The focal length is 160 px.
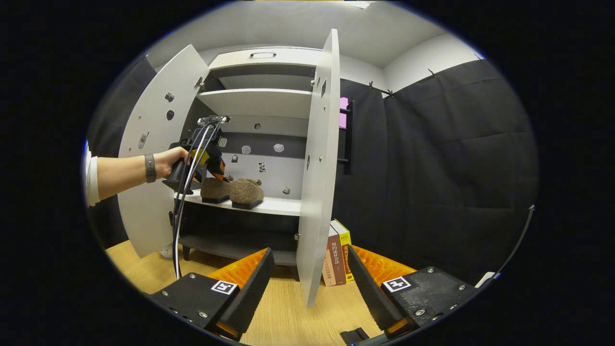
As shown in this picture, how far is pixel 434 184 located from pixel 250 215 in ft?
3.267

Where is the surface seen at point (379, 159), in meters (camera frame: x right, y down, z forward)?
(0.466, -0.130, 0.934)

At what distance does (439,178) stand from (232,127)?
115.4 cm

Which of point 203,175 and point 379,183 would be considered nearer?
point 203,175

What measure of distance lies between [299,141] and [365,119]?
54.3 cm

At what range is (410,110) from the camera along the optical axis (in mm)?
797

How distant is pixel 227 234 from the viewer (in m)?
0.583

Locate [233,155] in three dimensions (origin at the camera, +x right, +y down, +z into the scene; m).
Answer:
(-0.380, -0.119, 0.704)

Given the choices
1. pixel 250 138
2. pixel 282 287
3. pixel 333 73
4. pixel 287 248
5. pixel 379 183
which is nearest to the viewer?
pixel 333 73

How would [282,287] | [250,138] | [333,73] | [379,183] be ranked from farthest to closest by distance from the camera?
1. [379,183]
2. [250,138]
3. [282,287]
4. [333,73]

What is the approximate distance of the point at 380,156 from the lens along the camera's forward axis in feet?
3.070

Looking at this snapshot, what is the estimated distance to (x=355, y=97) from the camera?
95.9cm

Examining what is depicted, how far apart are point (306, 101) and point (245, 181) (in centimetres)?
40.4

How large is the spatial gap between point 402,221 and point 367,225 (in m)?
0.235

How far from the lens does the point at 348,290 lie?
0.434 metres

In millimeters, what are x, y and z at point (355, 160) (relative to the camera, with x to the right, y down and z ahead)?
(292, -115, 917)

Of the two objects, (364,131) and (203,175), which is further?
(364,131)

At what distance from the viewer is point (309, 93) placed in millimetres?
466

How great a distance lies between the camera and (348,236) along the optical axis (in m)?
0.510

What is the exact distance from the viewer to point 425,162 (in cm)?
70.1

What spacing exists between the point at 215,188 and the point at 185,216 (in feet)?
0.973

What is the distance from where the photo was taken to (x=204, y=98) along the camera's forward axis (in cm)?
44.8

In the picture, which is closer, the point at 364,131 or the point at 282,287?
the point at 282,287
